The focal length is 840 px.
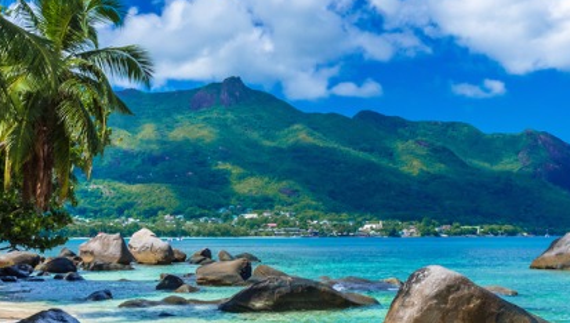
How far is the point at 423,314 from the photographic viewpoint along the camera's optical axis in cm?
1263

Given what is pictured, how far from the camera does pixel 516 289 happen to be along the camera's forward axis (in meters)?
36.8

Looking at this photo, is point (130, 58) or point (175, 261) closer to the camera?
point (130, 58)

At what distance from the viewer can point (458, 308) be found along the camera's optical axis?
41.4 ft

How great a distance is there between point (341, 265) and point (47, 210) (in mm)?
33538

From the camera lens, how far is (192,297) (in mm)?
29430

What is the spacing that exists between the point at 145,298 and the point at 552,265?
1165 inches

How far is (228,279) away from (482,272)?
2068cm

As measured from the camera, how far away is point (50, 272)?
45.5 m

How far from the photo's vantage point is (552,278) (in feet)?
140

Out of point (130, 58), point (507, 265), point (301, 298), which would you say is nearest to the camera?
point (301, 298)

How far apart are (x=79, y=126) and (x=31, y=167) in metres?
2.05

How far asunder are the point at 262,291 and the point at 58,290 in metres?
12.3

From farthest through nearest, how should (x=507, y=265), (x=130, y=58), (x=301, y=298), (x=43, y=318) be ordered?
(x=507, y=265) → (x=130, y=58) → (x=301, y=298) → (x=43, y=318)

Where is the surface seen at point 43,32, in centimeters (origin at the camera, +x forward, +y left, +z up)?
(2663, 777, 415)

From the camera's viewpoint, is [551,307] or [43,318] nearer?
[43,318]

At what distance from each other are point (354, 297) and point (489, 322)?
12.9m

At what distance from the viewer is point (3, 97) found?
1629 centimetres

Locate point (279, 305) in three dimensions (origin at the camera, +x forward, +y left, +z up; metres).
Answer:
(23.70, 0.16, -3.99)

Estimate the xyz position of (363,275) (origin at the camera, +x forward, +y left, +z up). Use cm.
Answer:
(4894, -454, -652)

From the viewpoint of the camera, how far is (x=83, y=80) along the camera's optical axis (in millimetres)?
28111

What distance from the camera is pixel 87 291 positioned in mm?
32426

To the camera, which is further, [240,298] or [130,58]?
[130,58]
